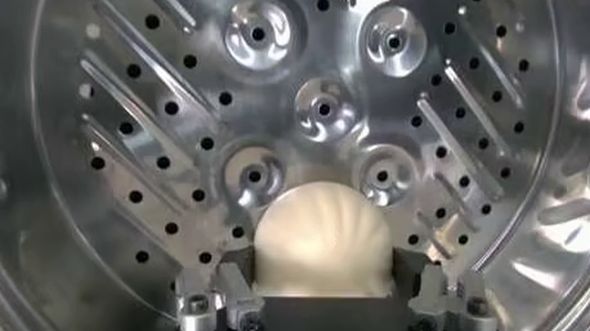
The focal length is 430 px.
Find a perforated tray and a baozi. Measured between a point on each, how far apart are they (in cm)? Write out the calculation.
Perforated tray: pixel (325, 113), depth: about 23.0 cm
Baozi: pixel (318, 241), depth: about 21.9 cm
Difference across the image: about 6.6 cm
Depth difference = 23.0 - 21.9 = 1.1 cm
Distance = sqrt(difference across the image^2 + depth difference^2) = sqrt(6.6^2 + 1.1^2) = 6.7 cm
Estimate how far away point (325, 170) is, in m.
0.236
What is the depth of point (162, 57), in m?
0.207
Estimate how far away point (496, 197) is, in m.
0.256
